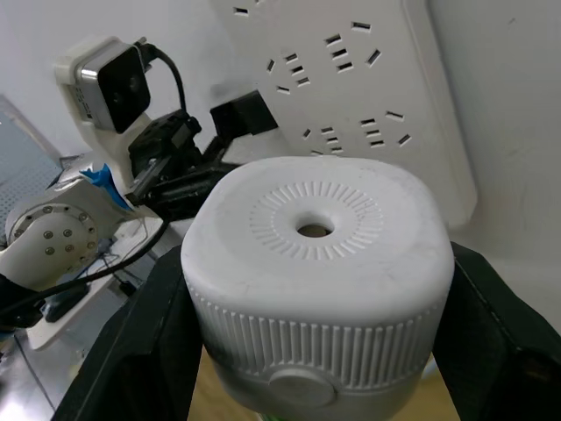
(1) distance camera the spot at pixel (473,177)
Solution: About 18.4cm.
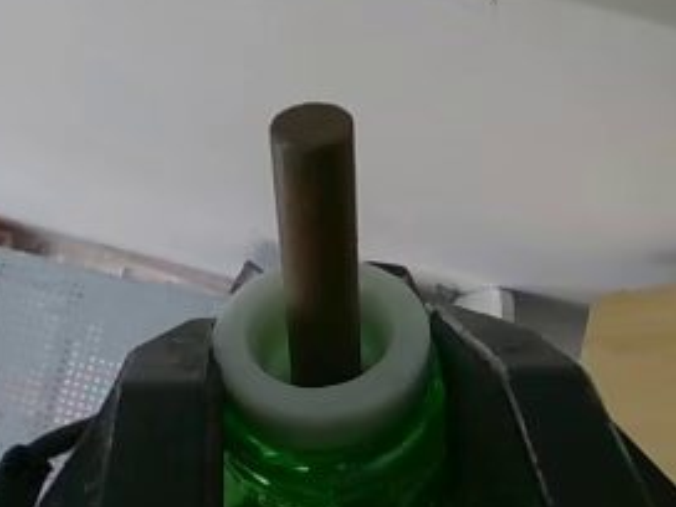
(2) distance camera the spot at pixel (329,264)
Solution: About 8.4cm.
